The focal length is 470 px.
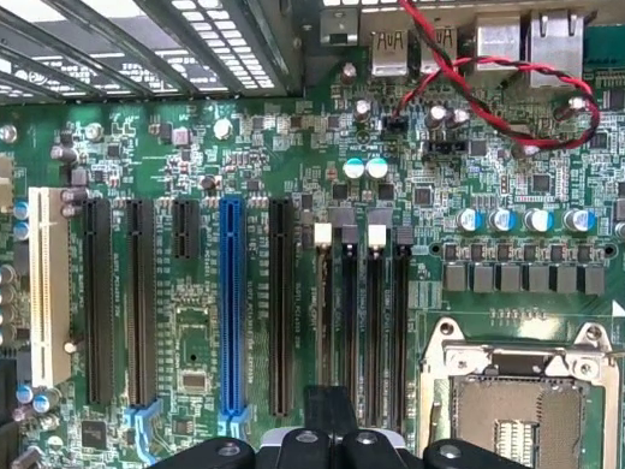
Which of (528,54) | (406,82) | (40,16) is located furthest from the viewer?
(406,82)

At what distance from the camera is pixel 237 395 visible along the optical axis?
19.8 cm

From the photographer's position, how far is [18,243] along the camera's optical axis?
20.5 cm

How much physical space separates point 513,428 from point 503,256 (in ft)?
0.231

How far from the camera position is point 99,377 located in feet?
0.662

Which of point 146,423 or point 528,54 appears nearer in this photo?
point 528,54

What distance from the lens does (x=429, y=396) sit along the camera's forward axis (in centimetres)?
19.9

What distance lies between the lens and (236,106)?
19.9 cm

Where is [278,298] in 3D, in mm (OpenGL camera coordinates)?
(-14, -26, -195)

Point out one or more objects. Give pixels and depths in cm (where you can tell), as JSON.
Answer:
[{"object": "red-and-black twisted wire", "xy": [471, 79]}, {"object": "processor socket", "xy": [524, 409], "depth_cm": 19.6}]

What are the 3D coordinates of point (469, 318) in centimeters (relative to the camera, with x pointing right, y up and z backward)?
(6.4, -3.4, -19.7)

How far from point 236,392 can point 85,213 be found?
9.9 cm

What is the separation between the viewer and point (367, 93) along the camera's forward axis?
19.4cm

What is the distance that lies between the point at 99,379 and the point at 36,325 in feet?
0.115

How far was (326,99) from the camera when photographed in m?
0.196

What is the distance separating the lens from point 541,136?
0.190 meters

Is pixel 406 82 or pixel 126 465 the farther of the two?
pixel 126 465

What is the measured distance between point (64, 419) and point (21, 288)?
64mm
